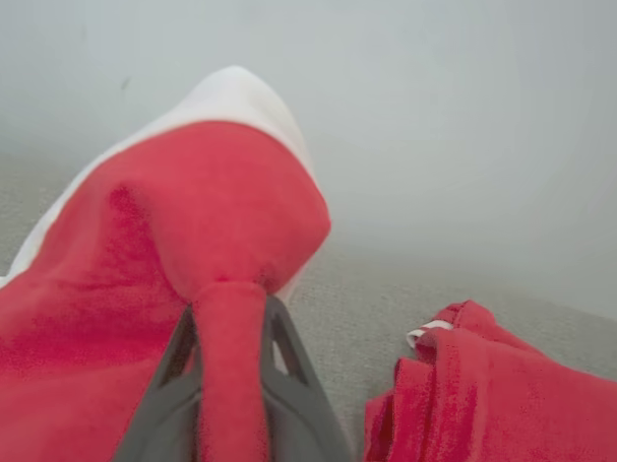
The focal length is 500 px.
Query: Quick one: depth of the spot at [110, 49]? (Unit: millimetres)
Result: Depth: 399 mm.
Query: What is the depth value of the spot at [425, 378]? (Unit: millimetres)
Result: 201 mm.
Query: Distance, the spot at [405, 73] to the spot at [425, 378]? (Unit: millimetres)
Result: Straight line: 258 mm.
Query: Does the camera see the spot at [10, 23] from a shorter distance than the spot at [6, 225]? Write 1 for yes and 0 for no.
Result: 0
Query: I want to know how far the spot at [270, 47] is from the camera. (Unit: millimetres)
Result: 388 mm or so.
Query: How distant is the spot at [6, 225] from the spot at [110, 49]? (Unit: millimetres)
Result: Just about 197 mm.
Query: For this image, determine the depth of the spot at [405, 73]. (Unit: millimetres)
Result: The spot at [405, 73] sits about 391 mm away.
